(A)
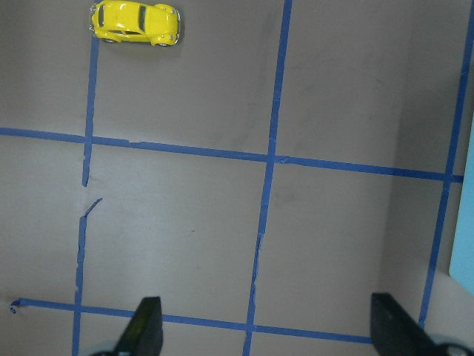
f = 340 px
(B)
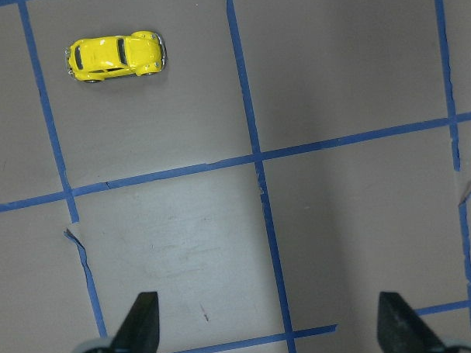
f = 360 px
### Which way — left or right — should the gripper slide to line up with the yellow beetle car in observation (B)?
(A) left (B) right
A

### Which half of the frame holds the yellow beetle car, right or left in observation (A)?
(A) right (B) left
B

